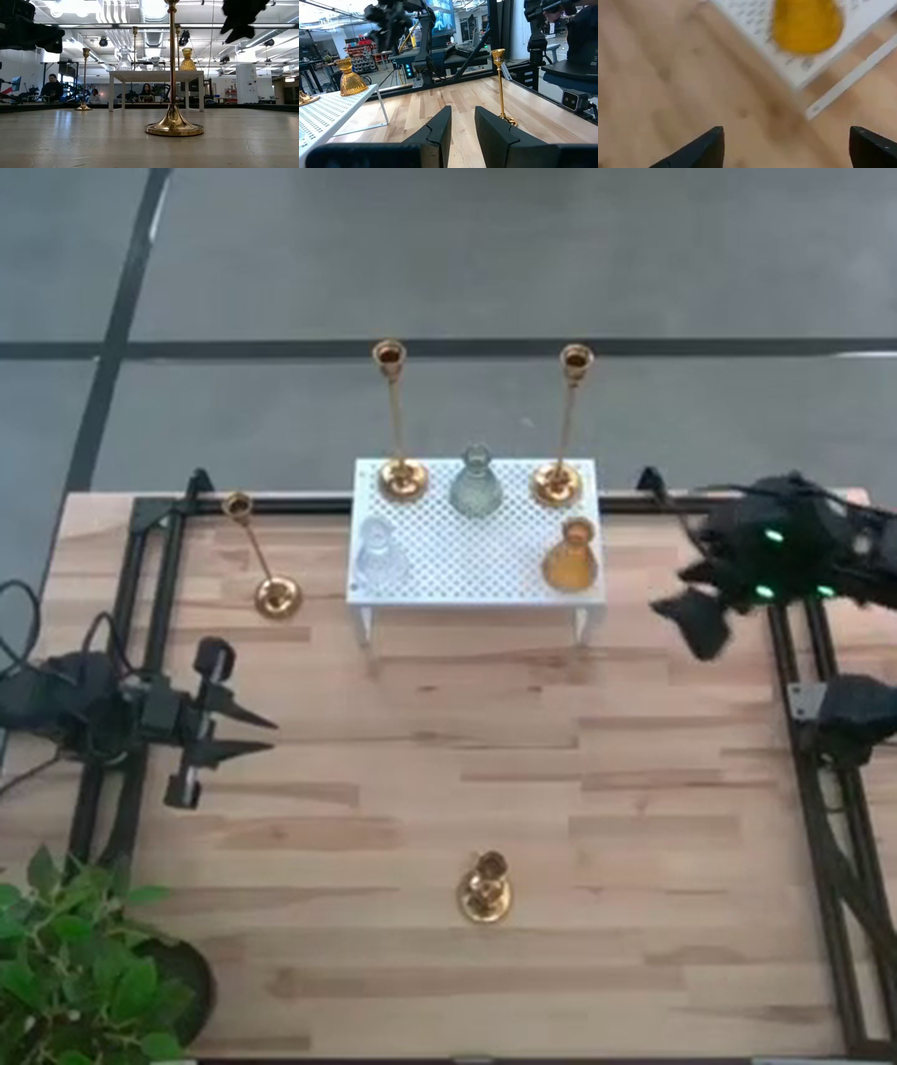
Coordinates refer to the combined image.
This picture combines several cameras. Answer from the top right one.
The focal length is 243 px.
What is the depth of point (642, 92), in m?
0.418
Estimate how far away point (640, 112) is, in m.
0.405
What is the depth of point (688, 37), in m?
0.435
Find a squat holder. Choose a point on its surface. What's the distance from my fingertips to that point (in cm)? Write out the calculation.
Where the fingertips would meet: pixel (792, 140), depth ~ 10.9 cm
Squat holder: pixel (807, 13), depth ~ 19.1 cm
Forward = object depth - fingertip depth = 19.1 - 10.9 = 8.2 cm
Right of the fingertips ~ 2.0 cm
Down from the fingertips ~ -8.6 cm
Straight-line distance = sqrt(forward**2 + right**2 + down**2) = sqrt(8.2**2 + 2.0**2 + (-8.6)**2) = 12.0 cm
